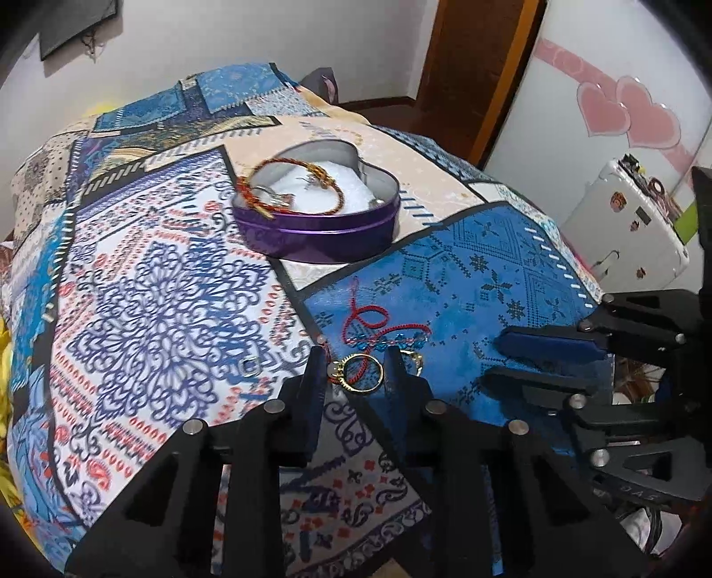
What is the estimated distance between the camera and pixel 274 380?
0.397 feet

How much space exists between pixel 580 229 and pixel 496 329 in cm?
77.9

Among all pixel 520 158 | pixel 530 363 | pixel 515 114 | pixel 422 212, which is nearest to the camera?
pixel 530 363

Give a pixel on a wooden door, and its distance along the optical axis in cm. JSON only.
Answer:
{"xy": [476, 76], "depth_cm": 123.5}

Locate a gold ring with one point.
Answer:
[362, 372]

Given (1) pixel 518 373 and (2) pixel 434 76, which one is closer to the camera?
(1) pixel 518 373

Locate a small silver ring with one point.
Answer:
(250, 366)

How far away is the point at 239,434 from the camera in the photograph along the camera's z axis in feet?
0.206

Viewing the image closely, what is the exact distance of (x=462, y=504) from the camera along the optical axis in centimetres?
4.1

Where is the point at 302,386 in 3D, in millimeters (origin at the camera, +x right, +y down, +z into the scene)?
(-19, 35, 91)

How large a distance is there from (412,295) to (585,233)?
80.2 centimetres

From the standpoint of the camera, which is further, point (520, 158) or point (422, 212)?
point (520, 158)

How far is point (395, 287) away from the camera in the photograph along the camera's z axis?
0.152 metres

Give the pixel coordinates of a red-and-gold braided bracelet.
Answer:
(294, 187)

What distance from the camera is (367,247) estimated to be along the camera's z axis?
0.504 feet

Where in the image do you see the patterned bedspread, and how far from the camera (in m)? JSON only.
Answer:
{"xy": [134, 289], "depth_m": 0.139}

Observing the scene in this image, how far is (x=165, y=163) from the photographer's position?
0.656 ft

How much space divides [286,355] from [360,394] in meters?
0.041

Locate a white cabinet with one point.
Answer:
(623, 231)

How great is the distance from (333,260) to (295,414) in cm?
9.7

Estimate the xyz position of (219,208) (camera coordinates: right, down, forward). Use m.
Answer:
(-0.105, -0.060, 0.185)

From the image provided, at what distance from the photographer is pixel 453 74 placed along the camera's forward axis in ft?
4.493

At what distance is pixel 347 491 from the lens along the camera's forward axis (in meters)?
0.089
